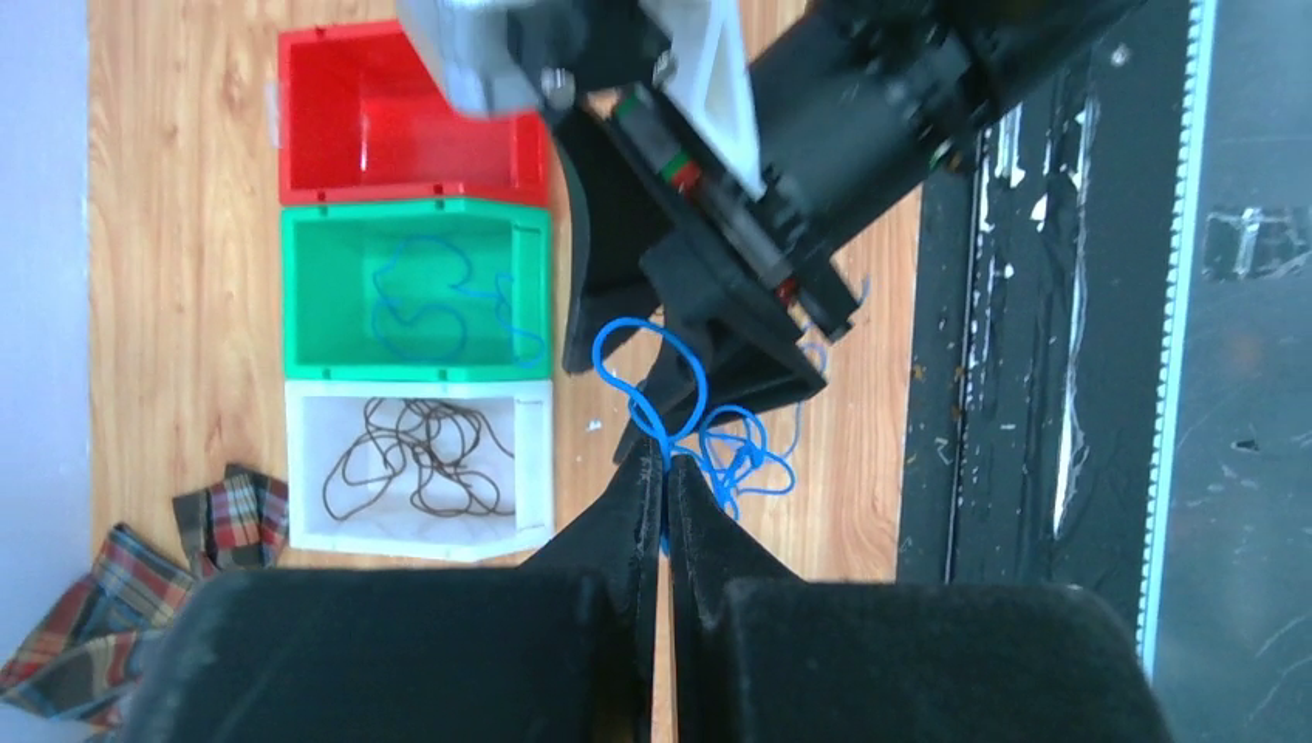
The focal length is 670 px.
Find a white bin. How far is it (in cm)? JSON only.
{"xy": [533, 465], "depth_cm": 47.8}
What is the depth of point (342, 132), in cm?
51.0
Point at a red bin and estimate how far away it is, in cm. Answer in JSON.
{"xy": [386, 124], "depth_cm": 52.7}
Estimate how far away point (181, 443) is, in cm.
58.1
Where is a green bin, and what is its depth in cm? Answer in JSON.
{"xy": [333, 310], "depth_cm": 49.9}
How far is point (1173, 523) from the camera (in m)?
0.432
